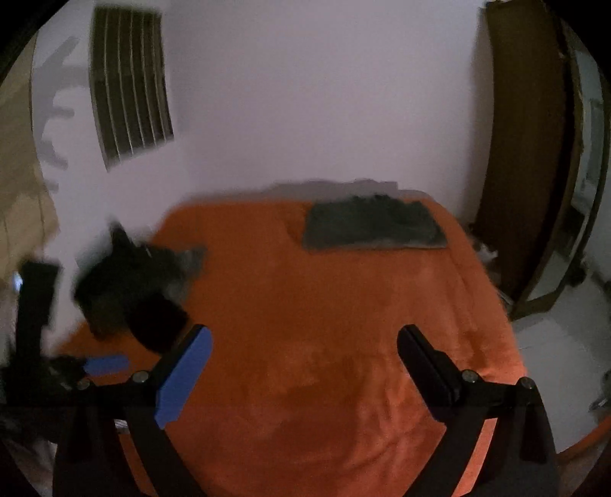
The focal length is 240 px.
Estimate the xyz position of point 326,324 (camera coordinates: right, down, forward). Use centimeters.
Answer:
(5.6, 16.6, 58.1)

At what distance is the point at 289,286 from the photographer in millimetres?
695

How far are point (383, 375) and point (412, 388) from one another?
75mm

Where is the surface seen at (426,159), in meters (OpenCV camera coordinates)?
(0.699, -0.565, 1.131)

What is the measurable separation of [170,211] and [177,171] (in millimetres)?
264

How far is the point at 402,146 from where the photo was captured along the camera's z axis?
1117 millimetres

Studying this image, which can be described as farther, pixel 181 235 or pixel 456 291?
pixel 181 235

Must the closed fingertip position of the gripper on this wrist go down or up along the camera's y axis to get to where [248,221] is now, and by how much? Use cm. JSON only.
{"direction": "up", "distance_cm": 19.7}

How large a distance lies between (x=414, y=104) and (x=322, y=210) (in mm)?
810

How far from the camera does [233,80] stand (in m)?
1.00

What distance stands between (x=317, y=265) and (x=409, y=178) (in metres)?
0.88

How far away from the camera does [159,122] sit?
3.348 feet

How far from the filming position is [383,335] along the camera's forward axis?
1.771 ft

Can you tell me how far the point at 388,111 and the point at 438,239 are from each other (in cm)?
73.8

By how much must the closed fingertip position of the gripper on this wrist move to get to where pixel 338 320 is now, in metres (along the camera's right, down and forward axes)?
(0.087, 0.124, 0.457)

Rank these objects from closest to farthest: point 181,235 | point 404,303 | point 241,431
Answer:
1. point 241,431
2. point 404,303
3. point 181,235

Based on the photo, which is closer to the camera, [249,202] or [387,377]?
[387,377]

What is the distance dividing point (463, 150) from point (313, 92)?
91.8cm

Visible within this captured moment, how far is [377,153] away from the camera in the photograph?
116.6 cm

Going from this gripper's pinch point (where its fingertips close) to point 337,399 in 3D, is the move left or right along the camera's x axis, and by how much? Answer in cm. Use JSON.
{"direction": "right", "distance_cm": 6.9}

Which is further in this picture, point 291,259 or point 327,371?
point 291,259

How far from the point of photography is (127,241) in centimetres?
72.2

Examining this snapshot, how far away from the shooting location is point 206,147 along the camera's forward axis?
125.5cm

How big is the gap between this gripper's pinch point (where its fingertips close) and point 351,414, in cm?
40.3

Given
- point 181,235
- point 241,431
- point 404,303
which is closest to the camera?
point 241,431

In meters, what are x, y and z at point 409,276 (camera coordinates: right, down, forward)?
(0.331, 0.057, 0.690)

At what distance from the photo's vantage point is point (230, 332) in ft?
1.89
